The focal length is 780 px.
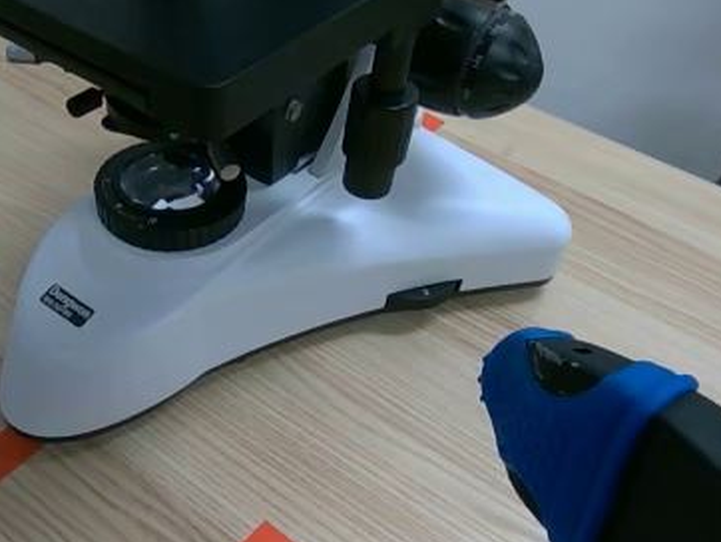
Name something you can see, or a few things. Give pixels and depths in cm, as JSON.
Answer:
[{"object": "microscope", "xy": [273, 283], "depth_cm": 33.8}]

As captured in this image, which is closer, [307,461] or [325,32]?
[325,32]

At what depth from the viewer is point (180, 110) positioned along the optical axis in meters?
0.208

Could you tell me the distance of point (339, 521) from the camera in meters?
0.320

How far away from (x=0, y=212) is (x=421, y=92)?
0.242 metres

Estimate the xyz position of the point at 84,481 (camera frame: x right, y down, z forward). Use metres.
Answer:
(-0.116, 0.088, 0.312)

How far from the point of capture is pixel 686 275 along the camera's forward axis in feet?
1.560

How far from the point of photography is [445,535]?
1.064 feet

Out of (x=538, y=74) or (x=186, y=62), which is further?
(x=538, y=74)

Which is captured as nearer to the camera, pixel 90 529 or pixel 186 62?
pixel 186 62

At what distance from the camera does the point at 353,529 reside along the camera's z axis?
12.55 inches

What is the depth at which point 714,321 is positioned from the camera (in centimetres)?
45.0

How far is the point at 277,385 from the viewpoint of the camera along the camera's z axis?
0.367 meters

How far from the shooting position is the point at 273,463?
33.5cm

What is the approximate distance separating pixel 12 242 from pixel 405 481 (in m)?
0.245

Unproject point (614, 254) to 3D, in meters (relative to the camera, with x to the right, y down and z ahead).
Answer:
(0.148, -0.009, 0.482)

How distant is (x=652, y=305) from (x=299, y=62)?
0.972 feet

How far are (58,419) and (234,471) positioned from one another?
0.254 ft
